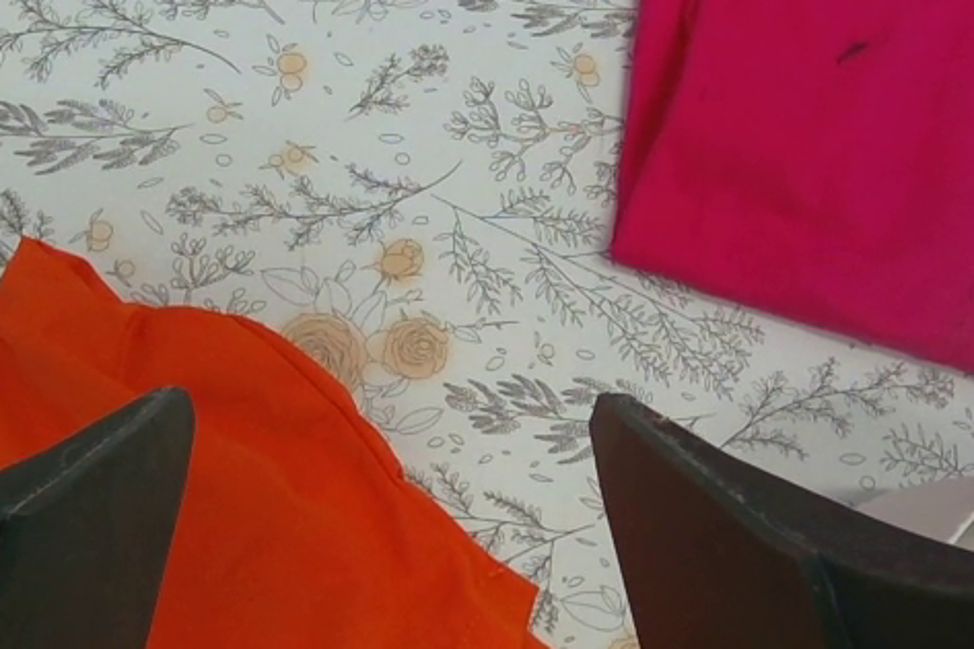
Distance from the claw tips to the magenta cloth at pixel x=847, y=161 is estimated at 302 mm.
